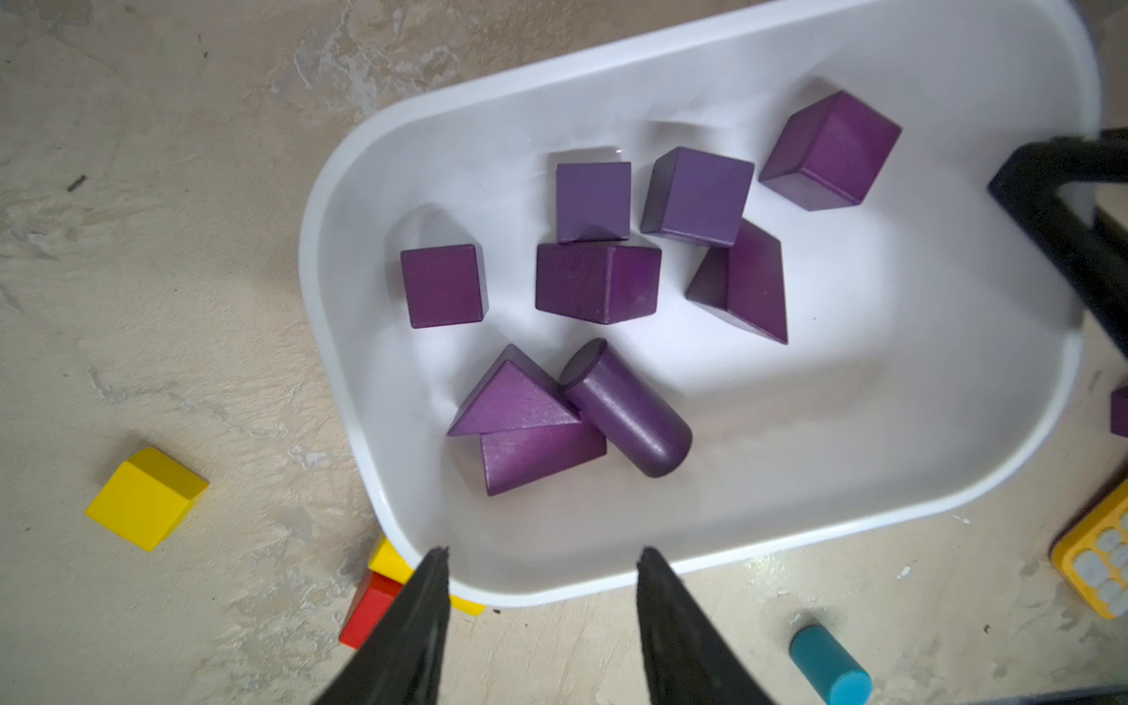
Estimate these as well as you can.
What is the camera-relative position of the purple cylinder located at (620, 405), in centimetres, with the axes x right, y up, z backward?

(3.1, -2.4, -16.5)

